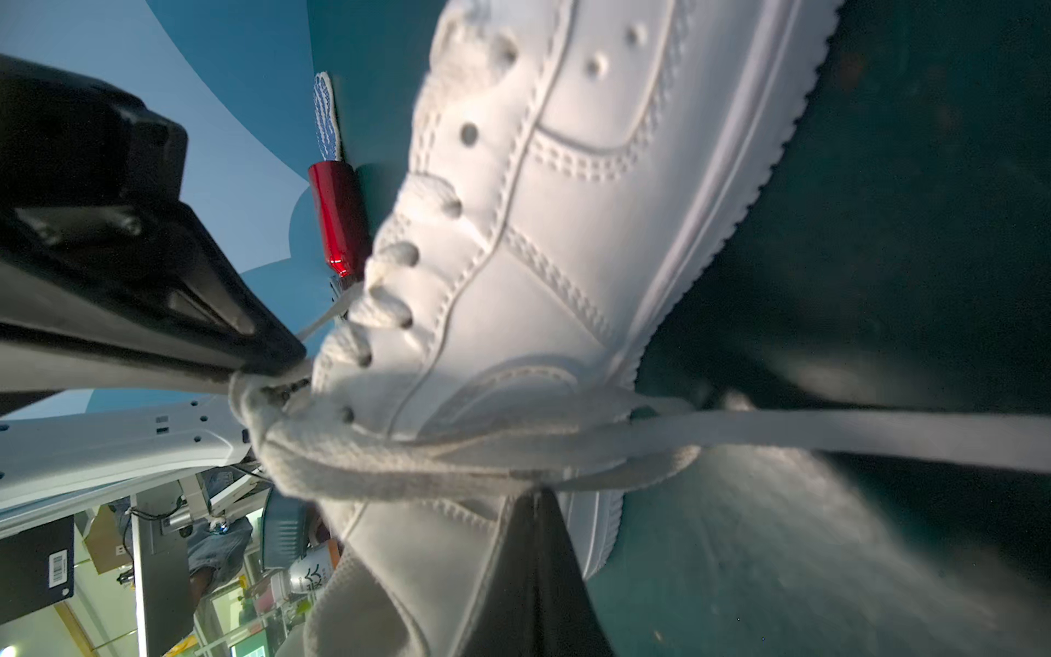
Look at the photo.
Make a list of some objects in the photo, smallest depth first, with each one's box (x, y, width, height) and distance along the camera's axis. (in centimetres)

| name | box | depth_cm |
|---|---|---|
| white sneaker | [232, 0, 607, 656] | 6.6 |
| red cylindrical object | [308, 161, 63, 119] | 40.4 |
| white bottle | [288, 539, 52, 54] | 65.7 |
| computer monitor | [131, 482, 63, 175] | 76.1 |

